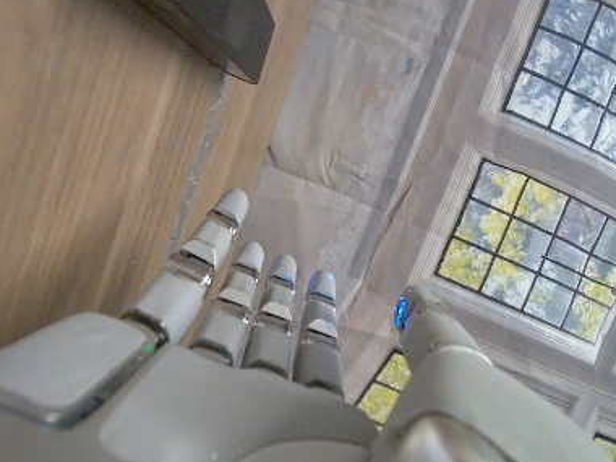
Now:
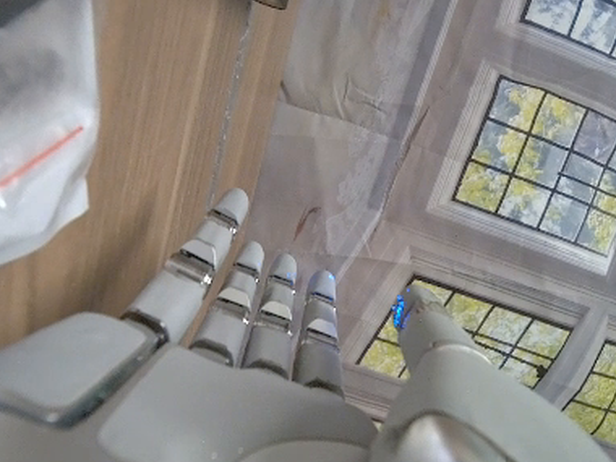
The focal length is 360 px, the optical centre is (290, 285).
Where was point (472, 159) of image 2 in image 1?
[455, 236]
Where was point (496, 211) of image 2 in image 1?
[480, 290]
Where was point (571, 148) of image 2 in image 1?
[554, 233]
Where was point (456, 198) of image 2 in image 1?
[438, 273]
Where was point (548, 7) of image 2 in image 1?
[528, 100]
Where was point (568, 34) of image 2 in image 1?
[548, 126]
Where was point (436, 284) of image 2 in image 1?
hidden
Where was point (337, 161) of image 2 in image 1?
[320, 227]
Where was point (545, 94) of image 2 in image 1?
[527, 179]
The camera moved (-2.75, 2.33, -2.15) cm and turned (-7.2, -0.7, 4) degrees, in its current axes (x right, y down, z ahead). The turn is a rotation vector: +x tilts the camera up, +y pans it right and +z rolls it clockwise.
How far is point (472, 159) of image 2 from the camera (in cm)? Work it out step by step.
In image 1: (455, 236)
Lens distortion: small, but non-square pixels can throw off triangulation
Depth by eye ~ 52.1 cm
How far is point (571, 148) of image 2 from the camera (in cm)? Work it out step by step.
In image 1: (554, 233)
Lens distortion: small, but non-square pixels can throw off triangulation
Depth by eye ~ 51.8 cm
